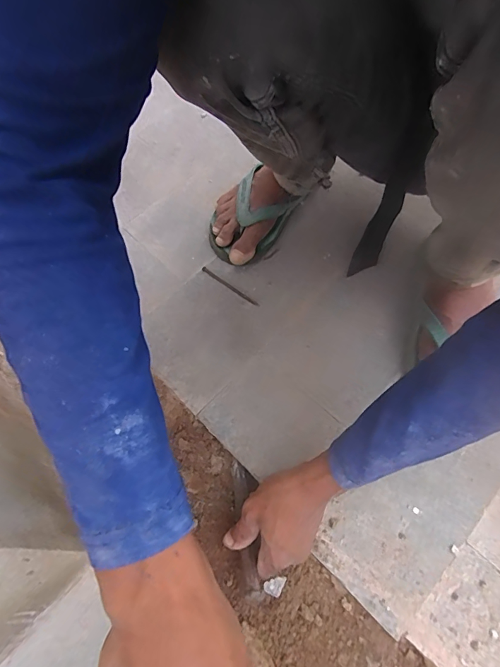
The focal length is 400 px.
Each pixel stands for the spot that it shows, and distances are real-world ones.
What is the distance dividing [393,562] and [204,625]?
29.4cm

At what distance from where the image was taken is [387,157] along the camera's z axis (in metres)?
0.43

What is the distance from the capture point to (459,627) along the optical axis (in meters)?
0.39

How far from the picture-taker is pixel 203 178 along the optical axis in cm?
65.9

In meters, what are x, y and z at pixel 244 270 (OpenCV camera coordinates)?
(-0.008, -0.092, 0.578)

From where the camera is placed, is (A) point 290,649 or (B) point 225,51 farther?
(A) point 290,649

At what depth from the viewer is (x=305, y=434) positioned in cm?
47.0

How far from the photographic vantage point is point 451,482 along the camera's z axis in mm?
443

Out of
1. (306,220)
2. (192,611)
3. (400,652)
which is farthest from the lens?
(306,220)

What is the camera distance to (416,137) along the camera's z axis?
395 mm

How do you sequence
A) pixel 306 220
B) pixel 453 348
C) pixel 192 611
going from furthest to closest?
pixel 306 220 → pixel 453 348 → pixel 192 611

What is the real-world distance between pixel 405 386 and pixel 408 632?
252 millimetres

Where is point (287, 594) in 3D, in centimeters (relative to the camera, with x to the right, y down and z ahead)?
(3.8, 26.6, 40.5)

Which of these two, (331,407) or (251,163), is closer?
(331,407)

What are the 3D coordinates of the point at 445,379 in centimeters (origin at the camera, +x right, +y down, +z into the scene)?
(14.6, 3.4, 29.7)

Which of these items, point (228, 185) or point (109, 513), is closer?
point (109, 513)

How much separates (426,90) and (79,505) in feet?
1.33

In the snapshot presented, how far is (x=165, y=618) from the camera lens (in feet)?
0.61

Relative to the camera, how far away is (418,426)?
0.31 meters

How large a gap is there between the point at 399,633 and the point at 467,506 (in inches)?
5.71

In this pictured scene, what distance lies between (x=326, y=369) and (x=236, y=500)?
0.19 m

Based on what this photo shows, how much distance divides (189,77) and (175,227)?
0.40 m

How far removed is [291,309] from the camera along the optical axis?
54.2 centimetres
